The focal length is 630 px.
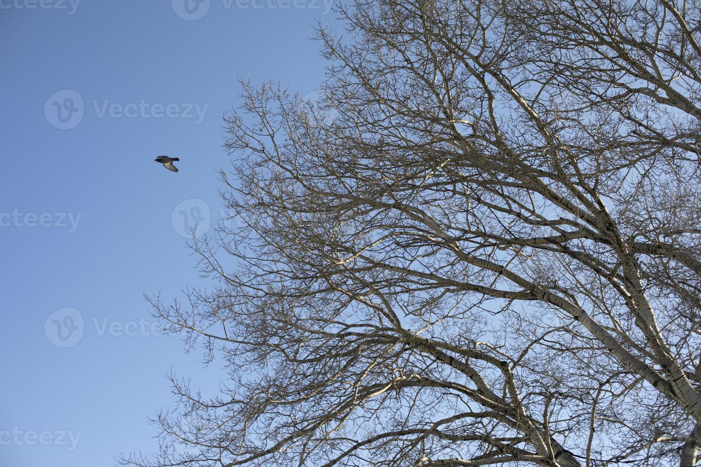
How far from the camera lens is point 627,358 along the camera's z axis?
649 centimetres

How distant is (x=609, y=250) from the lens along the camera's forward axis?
6.45 meters

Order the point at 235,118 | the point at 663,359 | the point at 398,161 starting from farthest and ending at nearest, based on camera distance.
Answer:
the point at 235,118 > the point at 398,161 > the point at 663,359

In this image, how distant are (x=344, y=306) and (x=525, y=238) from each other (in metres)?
2.31

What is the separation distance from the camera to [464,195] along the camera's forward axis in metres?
7.15

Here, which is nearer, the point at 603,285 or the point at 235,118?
the point at 603,285

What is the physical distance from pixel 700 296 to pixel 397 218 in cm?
330

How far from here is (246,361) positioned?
7.86 meters

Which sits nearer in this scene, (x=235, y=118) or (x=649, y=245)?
(x=649, y=245)

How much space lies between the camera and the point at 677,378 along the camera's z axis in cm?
576

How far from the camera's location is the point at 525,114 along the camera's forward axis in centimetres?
744

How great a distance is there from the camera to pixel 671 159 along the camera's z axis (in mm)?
6465

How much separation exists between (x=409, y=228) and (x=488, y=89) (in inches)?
76.1

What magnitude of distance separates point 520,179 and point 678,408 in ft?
9.13

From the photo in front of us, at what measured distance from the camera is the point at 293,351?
7699 millimetres

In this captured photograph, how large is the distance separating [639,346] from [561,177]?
1.89 meters

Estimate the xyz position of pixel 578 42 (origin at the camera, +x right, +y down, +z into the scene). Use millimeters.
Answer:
(2574, -2154, 7117)

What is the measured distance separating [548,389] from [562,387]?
28cm

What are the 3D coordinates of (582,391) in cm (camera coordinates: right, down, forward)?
(265, 181, 722)

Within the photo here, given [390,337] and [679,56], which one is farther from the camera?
[390,337]

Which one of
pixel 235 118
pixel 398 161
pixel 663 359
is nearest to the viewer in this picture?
pixel 663 359

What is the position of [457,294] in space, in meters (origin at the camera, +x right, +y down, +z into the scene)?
(1.38, 0.79, 8.12)

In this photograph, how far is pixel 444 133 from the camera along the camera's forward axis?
702cm
